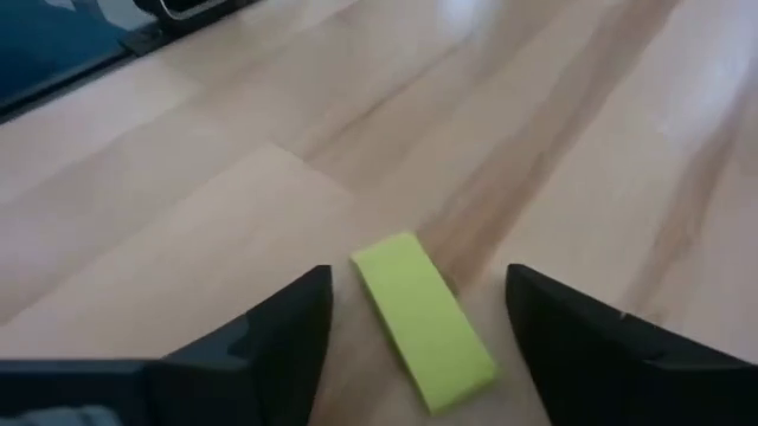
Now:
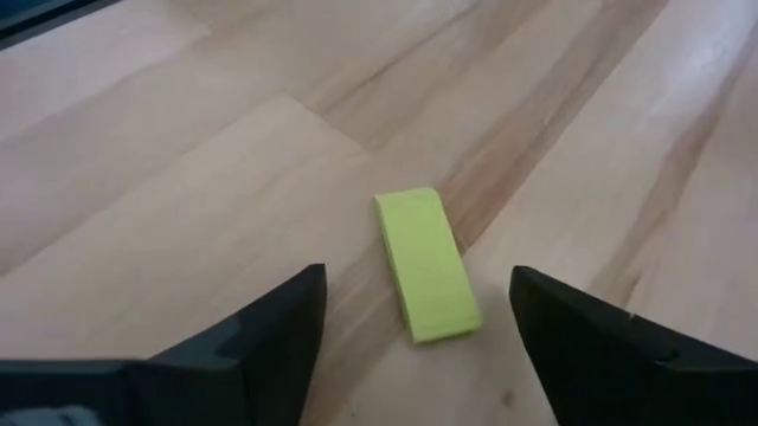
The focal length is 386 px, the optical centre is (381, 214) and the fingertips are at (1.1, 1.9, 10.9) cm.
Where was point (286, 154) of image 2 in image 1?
[270, 203]
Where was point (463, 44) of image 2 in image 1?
[457, 76]
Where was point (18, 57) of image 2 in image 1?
[28, 124]
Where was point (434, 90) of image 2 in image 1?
[425, 125]
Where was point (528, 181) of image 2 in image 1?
[526, 215]
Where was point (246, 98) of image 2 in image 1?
[234, 150]
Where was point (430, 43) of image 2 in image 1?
[422, 78]
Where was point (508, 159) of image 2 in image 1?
[505, 191]
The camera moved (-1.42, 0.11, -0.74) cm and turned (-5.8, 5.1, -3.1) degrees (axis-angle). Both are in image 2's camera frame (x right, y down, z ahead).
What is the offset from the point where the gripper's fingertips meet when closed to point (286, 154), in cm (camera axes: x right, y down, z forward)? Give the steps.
In image 1: (270, 203)
Lens distortion: small
With the camera's turn undone = (270, 203) rotated by (5.8, -5.1, 3.1) degrees = (232, 155)
Shift in x = 232 - 286 = -54 px
Pixels from centre = 232 - 381 = -149 px
Depth = (focal length * move right - pixels from centre * move ahead) / shift = (386 * (-1.42) - (-149) * (-0.74)) / (-54) = (-548.12 - 110.26) / (-54) = -658.38 / (-54) = 12.2 cm
Right of the camera = (x - centre x) * depth / focal length = (286 - 381) * 12.2 / 386 = -3.0 cm
Down from the camera = (y - centre y) * depth / focal length = (154 - 214) * 12.2 / 386 = -1.9 cm
Offset = (right, down, depth) - fingertips = (-3.0, -1.9, 12.2) - (1.1, 1.9, 10.9) = (-4.1, -3.8, 1.3) cm
Would closing now pinch that exact spot? no
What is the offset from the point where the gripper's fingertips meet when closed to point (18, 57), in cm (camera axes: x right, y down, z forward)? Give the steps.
In image 1: (28, 124)
Lens distortion: small
With the camera's turn undone = (28, 124) rotated by (5.8, -5.1, 3.1) degrees = (-48, 48)
Shift in x = -48 - 18 = -66 px
Pixels from centre = -48 - 381 = -429 px
Depth = (focal length * move right - pixels from centre * move ahead) / shift = (386 * (-1.42) - (-429) * (-0.74)) / (-66) = (-548.12 - 317.46) / (-66) = -865.58 / (-66) = 13.1 cm
Right of the camera ~ -12.5 cm
Down from the camera ~ -5.4 cm
Offset = (right, down, depth) - fingertips = (-12.5, -5.4, 13.1) - (1.1, 1.9, 10.9) = (-13.6, -7.3, 2.2) cm
Would closing now pinch that exact spot? no
